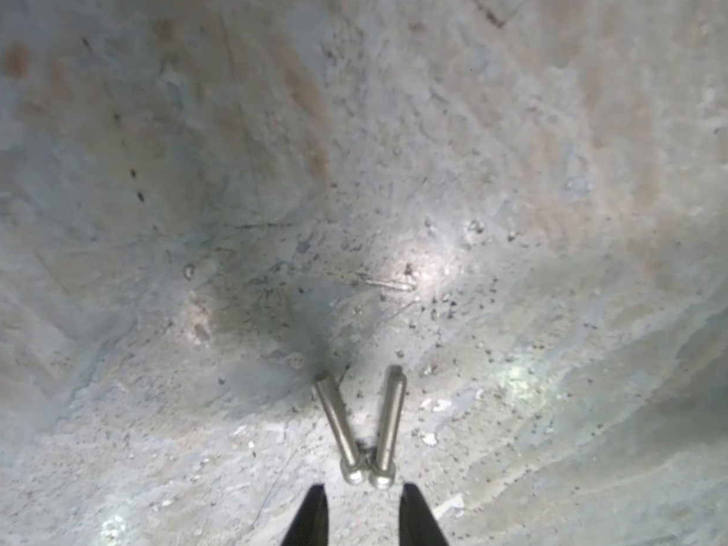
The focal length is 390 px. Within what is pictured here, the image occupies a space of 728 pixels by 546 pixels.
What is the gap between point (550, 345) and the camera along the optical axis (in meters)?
0.119

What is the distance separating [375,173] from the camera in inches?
3.57

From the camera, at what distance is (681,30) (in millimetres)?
85

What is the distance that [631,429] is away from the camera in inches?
5.49

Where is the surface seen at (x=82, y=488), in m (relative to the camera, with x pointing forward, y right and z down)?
(0.122, -0.087, 0.062)

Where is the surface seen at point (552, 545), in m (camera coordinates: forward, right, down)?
(0.164, 0.079, 0.106)

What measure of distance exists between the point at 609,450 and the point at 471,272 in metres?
0.094

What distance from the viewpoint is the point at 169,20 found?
0.074 metres

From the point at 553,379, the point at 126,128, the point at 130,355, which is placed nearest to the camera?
the point at 126,128

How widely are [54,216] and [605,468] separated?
0.616 feet

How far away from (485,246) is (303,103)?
0.181ft

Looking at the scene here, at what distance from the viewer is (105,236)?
90 millimetres

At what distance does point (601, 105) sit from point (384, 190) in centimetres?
5.3

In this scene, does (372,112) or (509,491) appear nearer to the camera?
(372,112)

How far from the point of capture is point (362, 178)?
9.1cm

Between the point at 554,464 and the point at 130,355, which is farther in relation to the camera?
the point at 554,464

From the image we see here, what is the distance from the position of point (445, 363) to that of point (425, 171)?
2.15 inches

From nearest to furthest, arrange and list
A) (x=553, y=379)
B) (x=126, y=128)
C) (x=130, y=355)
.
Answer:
(x=126, y=128) < (x=130, y=355) < (x=553, y=379)

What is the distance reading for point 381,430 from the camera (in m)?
0.123

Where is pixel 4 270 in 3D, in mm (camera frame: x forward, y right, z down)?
(91, -82, 0)

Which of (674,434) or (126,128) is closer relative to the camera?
(126,128)

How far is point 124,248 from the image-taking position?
91 mm

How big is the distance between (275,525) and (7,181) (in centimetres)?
12.4
